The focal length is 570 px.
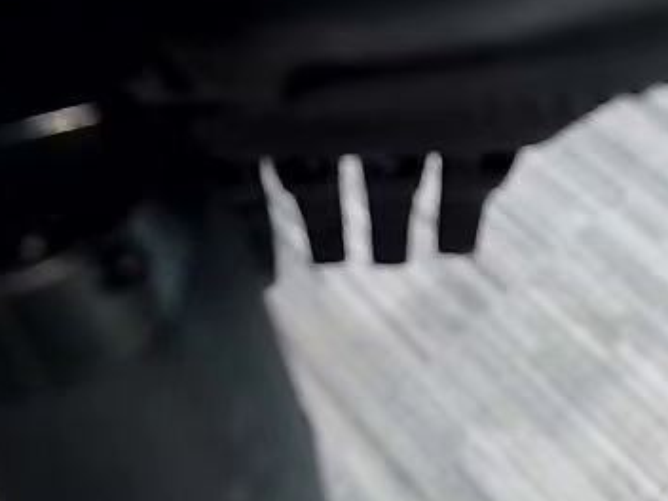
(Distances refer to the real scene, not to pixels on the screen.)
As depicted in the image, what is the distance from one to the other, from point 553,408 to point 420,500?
15.7 cm

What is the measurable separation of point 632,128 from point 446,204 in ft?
2.096

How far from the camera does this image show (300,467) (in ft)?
0.298

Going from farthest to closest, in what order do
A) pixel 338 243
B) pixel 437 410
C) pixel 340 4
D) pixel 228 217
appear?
pixel 437 410
pixel 338 243
pixel 228 217
pixel 340 4

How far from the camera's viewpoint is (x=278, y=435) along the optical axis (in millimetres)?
85

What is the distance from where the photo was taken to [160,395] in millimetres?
69

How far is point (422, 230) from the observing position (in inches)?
24.99

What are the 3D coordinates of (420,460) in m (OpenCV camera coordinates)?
(0.083, 0.206, 0.540)

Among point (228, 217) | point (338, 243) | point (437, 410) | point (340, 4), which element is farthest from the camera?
point (437, 410)

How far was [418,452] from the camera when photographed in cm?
54.3

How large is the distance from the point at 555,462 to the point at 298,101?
1.791 feet

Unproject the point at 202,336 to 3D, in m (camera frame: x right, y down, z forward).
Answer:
(-0.017, 0.011, 0.072)

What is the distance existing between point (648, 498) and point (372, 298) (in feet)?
1.071

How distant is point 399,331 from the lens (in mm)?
597

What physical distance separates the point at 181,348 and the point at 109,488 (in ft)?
0.066

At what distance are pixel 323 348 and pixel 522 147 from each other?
1.814 feet

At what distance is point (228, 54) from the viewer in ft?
0.179

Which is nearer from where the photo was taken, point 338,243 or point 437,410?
point 338,243

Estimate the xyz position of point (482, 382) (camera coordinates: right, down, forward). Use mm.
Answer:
(150, 135, 558)

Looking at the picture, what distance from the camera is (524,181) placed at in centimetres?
63.9

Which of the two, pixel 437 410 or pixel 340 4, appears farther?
pixel 437 410

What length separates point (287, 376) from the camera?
0.294 feet

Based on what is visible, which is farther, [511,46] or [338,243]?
[338,243]
